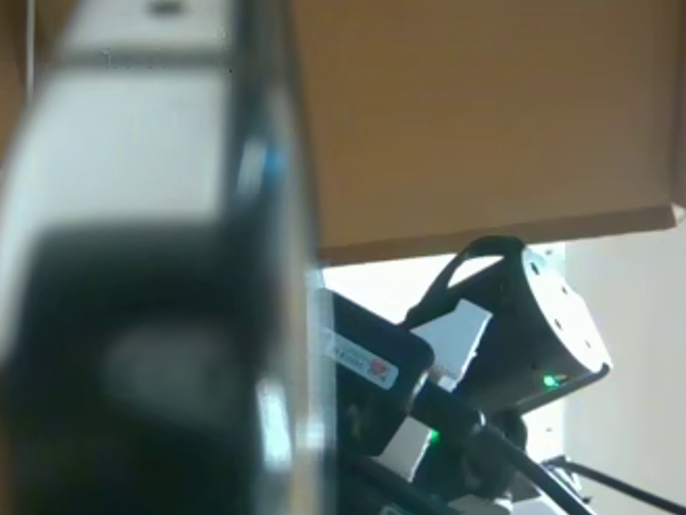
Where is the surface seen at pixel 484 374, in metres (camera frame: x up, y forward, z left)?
(-0.046, 0.281, -0.054)

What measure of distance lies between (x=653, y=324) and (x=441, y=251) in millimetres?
2630

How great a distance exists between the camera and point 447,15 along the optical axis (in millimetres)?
828

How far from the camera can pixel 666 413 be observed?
3.520m

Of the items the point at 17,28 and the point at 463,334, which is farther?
the point at 17,28

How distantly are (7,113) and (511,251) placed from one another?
0.585 m

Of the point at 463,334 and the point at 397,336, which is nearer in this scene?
the point at 397,336

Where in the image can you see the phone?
(169, 236)

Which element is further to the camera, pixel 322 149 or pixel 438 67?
pixel 322 149

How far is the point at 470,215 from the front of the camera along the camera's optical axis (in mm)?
988

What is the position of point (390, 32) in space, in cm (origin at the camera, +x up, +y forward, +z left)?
(27.4, 83.6, -5.6)

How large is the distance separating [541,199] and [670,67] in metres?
0.216

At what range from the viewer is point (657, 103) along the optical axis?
2.935 ft

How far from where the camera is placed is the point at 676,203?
0.965m

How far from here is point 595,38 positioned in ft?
2.787

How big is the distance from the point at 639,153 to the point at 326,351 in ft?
2.753

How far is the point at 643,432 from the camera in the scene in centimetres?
356.5

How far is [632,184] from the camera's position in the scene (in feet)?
3.143
